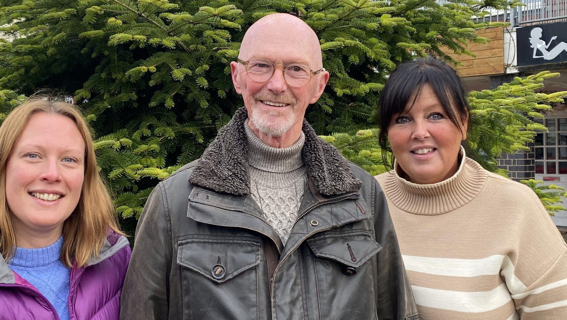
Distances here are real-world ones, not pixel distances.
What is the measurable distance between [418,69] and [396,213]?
574 millimetres

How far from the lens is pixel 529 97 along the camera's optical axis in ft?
13.1

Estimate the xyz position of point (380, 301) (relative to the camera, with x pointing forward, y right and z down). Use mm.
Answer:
(2062, 341, 498)

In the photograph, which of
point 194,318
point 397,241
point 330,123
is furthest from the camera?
point 330,123

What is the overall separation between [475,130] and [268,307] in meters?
2.45

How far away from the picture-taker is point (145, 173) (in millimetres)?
3171

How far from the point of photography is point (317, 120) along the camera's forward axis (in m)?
4.14

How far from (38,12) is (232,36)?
123cm

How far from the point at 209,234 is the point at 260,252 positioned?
6.6 inches

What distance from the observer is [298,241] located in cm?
181

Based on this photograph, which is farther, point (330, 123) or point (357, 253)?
point (330, 123)

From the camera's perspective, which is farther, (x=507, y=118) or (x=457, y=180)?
(x=507, y=118)

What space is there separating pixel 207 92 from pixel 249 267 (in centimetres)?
213

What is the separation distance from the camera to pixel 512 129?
4.14 metres

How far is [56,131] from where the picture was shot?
2.01 metres

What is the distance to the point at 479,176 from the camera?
7.46 feet

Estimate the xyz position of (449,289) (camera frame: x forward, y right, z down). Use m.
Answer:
(2.12, 0.60, 0.47)

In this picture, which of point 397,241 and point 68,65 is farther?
point 68,65

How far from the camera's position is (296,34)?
2.03m

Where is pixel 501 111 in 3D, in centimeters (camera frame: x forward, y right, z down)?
(369, 137, -31)

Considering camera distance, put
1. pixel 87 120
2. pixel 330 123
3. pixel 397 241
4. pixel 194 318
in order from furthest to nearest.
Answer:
pixel 330 123 → pixel 87 120 → pixel 397 241 → pixel 194 318

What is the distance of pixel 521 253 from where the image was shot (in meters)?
2.07

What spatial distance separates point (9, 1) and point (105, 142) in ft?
4.21
